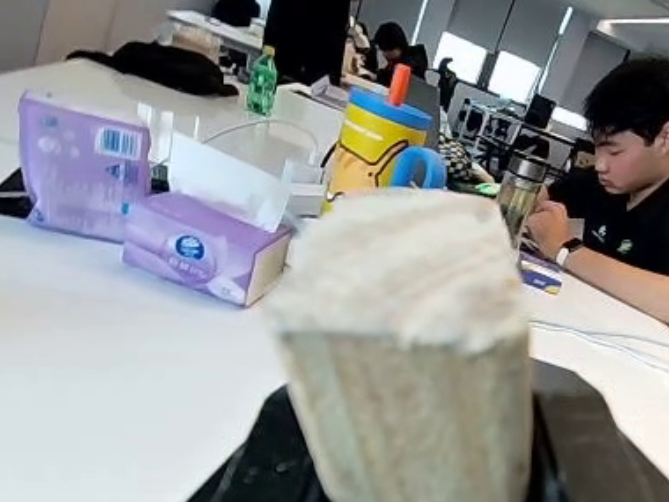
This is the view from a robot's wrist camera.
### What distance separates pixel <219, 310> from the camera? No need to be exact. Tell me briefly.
Depth: 44 cm.

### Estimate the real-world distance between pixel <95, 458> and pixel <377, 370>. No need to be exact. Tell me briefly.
27 cm

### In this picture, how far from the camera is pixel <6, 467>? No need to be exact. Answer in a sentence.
It's roughly 27 cm from the lens.

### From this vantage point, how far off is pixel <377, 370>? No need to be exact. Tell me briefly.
Roughly 5 cm.

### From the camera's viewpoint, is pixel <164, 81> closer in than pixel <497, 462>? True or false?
False.

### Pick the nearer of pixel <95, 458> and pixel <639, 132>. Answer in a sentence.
Pixel <95, 458> is closer to the camera.

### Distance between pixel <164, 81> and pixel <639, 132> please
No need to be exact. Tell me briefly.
Best guess: 91 cm.

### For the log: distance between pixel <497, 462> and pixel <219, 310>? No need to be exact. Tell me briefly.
Best guess: 40 cm.

